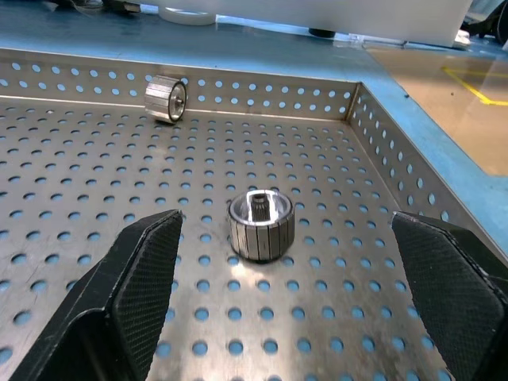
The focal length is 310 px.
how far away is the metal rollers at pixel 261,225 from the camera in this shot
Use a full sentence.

Relative to the camera, the metal rollers at pixel 261,225 sits at a depth of 151 mm.

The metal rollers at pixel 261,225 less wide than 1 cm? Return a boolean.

false

